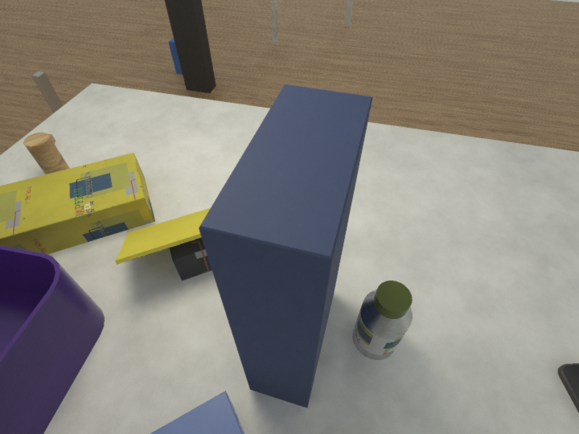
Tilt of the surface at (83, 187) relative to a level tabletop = 0 deg
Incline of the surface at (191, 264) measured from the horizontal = 90 deg
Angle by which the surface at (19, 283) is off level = 90 deg
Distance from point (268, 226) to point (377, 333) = 21 cm
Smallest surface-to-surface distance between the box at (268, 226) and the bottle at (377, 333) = 3 cm
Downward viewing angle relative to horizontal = 49 deg
